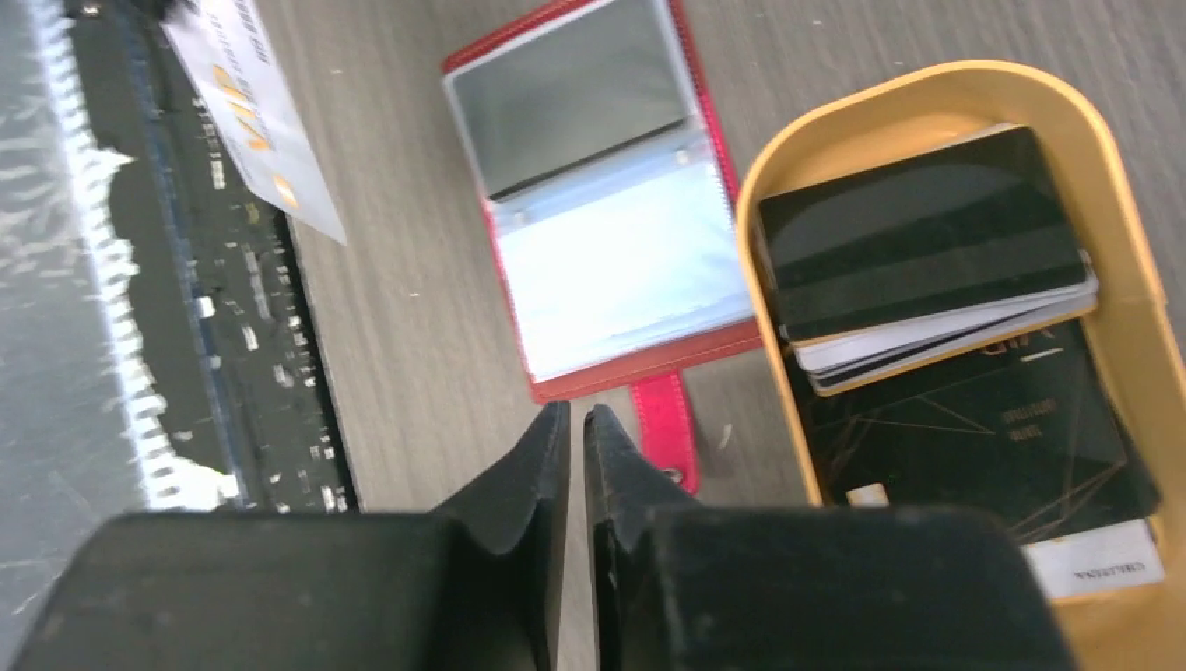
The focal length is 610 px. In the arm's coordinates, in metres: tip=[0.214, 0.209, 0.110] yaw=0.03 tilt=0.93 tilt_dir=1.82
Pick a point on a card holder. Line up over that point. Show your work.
Card holder: pixel (607, 208)
Going straight down, the gripper lands at: (645, 393)
Gap right in the image ≈ -0.013 m
Gap up in the image ≈ 0.072 m
Image right, in the arm's axes = (cos(yaw), sin(yaw)) = (cos(0.03), sin(0.03)) = (1.000, 0.030)
Image up, in the arm's axes = (-sin(yaw), cos(yaw)) = (-0.030, 1.000)
Move = gap right * image right + gap up * image up = -0.013 * (1.000, 0.030) + 0.072 * (-0.030, 1.000) = (-0.015, 0.072) m
Target = tip + move = (0.214, 0.209) + (-0.015, 0.072) = (0.199, 0.281) m
Distance to move = sqrt((-0.015)^2 + 0.072^2) = 0.074 m
Lined up before the move (within 0.02 m)? 0.074 >= 0.02, so no
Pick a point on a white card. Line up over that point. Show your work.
White card: pixel (216, 34)
Going straight down, the gripper lands at: (645, 393)
Gap right in the image ≈ -0.096 m
Gap up in the image ≈ 0.102 m
Image right, in the arm's axes = (cos(yaw), sin(yaw)) = (cos(0.03), sin(0.03)) = (1.000, 0.030)
Image up, in the arm's axes = (-sin(yaw), cos(yaw)) = (-0.030, 1.000)
Move = gap right * image right + gap up * image up = -0.096 * (1.000, 0.030) + 0.102 * (-0.030, 1.000) = (-0.099, 0.099) m
Target = tip + move = (0.214, 0.209) + (-0.099, 0.099) = (0.115, 0.308) m
Distance to move = sqrt((-0.099)^2 + 0.099^2) = 0.140 m
Lined up before the move (within 0.02 m)? 0.140 >= 0.02, so no
